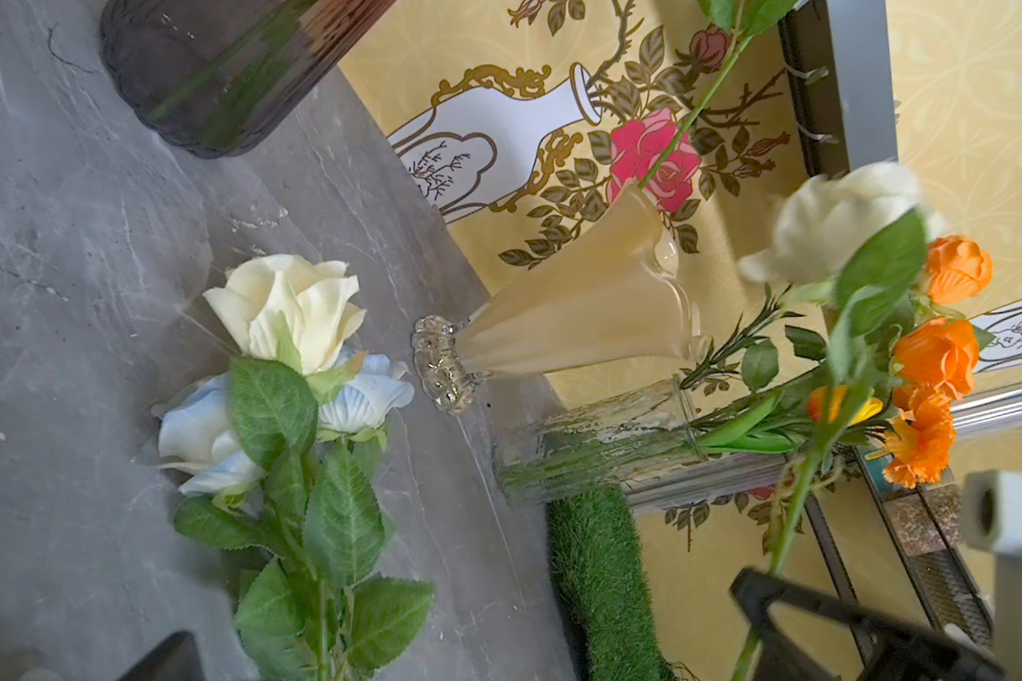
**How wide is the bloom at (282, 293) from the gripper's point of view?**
It's about 6.2 cm across.

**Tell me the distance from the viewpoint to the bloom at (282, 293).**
About 27.6 cm from the camera.

